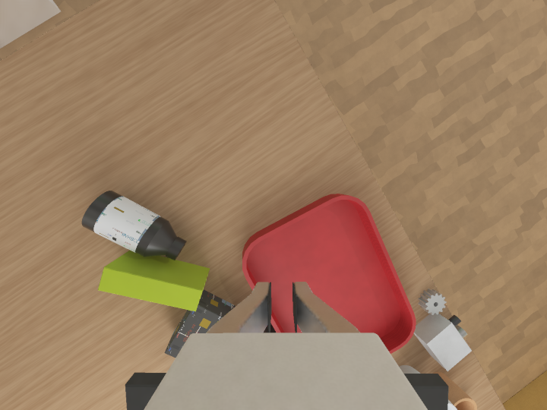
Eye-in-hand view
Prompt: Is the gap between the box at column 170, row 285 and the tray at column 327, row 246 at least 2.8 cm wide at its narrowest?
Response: yes

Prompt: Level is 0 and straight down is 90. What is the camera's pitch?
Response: approx. 80°

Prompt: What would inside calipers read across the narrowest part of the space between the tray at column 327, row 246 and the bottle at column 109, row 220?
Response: approx. 8.1 cm

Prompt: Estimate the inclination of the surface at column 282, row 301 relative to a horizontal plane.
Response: approx. 0°

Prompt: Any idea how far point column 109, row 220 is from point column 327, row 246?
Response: approx. 30.1 cm

